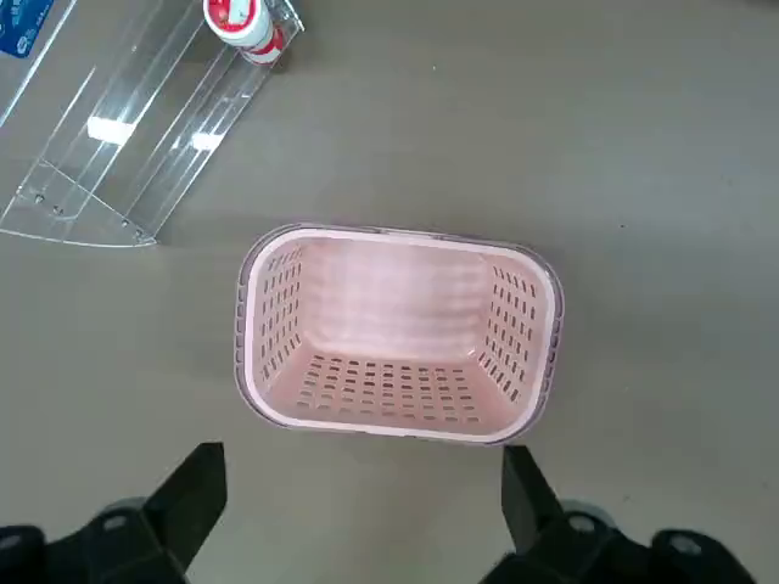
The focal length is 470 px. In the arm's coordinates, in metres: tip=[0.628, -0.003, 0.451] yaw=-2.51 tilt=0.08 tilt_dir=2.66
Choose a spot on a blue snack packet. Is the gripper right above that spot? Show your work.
Blue snack packet: pixel (26, 21)
Where the gripper would land: (378, 269)
Gap right in the image ≈ -0.251 m
Gap up in the image ≈ 0.213 m
Image right, in the arm's axes = (cos(yaw), sin(yaw)) = (cos(-2.51), sin(-2.51)) = (-0.807, -0.590)
Image up, in the arm's axes = (-sin(yaw), cos(yaw)) = (0.590, -0.807)
Move = gap right × image right + gap up × image up = -0.251 × (-0.807, -0.590) + 0.213 × (0.590, -0.807) = (0.328, -0.024) m
Goal = tip + move = (0.628, -0.003) + (0.328, -0.024) = (0.956, -0.027) m
Distance to move = √(0.328² + (-0.024)²) = 0.329 m
Lined up (within 0.02 m)? 0.329 ≥ 0.02, so no
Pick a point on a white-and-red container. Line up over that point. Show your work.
White-and-red container: pixel (241, 23)
Where the gripper would land: (378, 269)
Gap right in the image ≈ -0.121 m
Gap up in the image ≈ 0.245 m
Image right, in the arm's axes = (cos(yaw), sin(yaw)) = (cos(-2.51), sin(-2.51)) = (-0.807, -0.590)
Image up, in the arm's axes = (-sin(yaw), cos(yaw)) = (0.590, -0.807)
Move = gap right × image right + gap up × image up = -0.121 × (-0.807, -0.590) + 0.245 × (0.590, -0.807) = (0.242, -0.126) m
Goal = tip + move = (0.628, -0.003) + (0.242, -0.126) = (0.870, -0.129) m
Distance to move = √(0.242² + (-0.126)²) = 0.273 m
Lined up already (within 0.02 m)? 0.273 ≥ 0.02, so no
